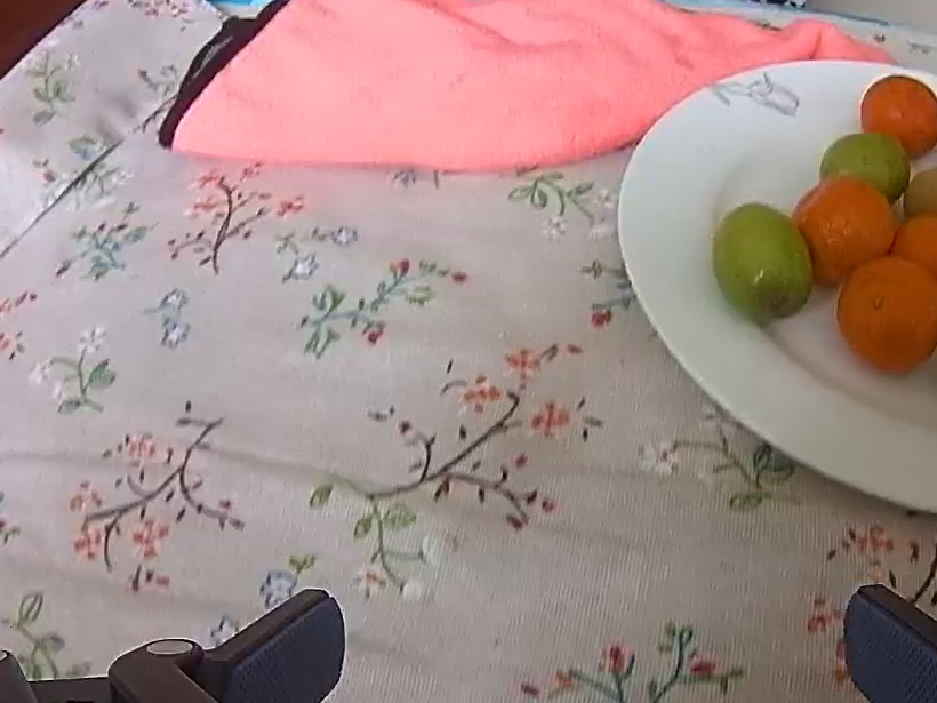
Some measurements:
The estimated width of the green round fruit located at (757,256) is 1.1 inches.
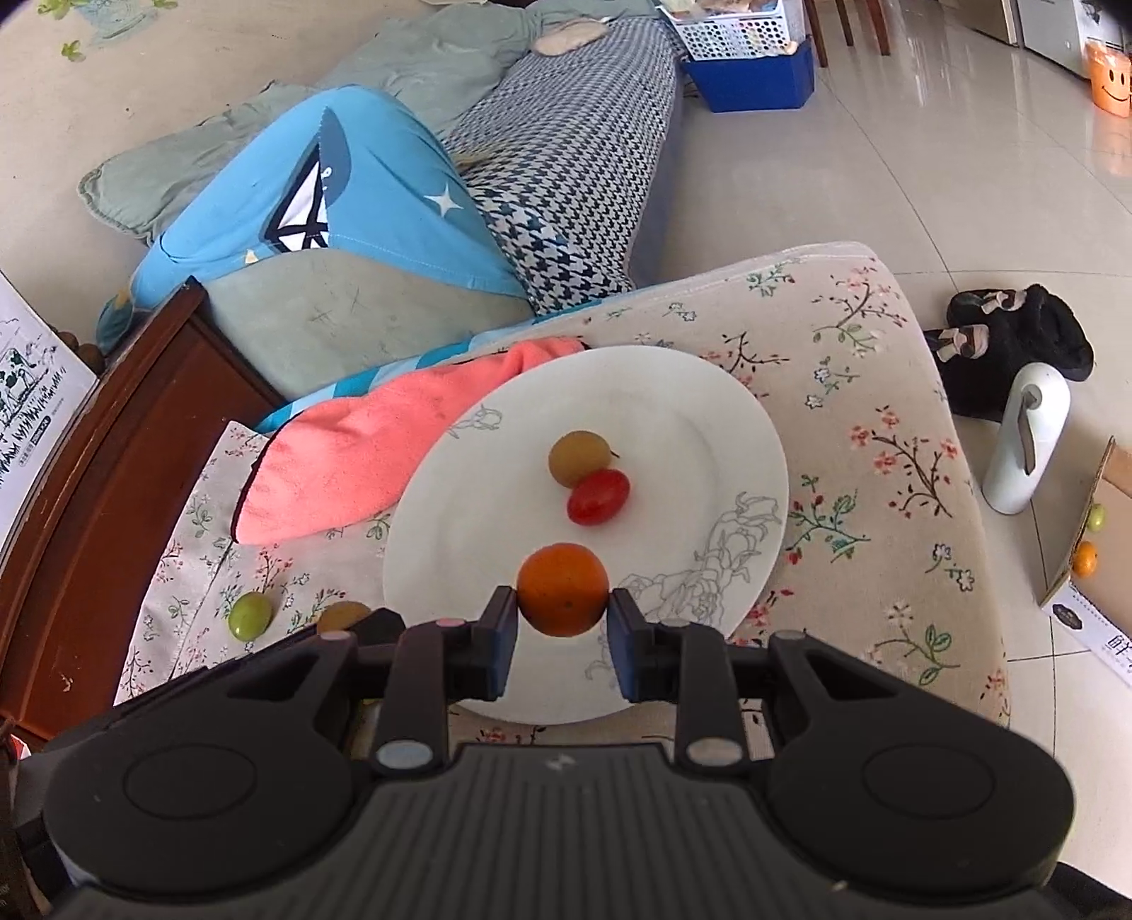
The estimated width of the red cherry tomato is 0.9 inches.
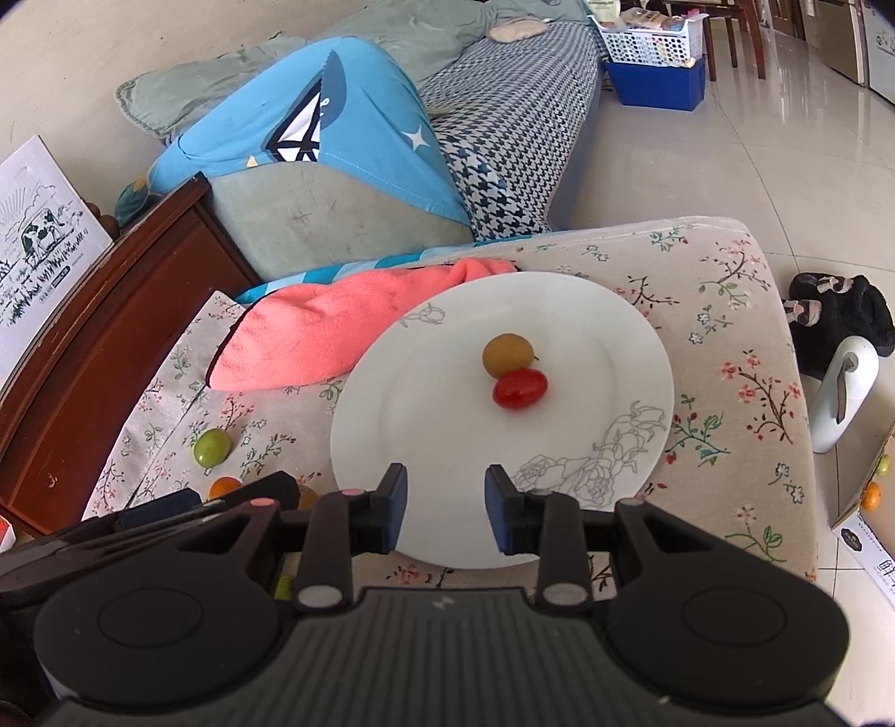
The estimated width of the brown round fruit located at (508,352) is 1.2 inches.
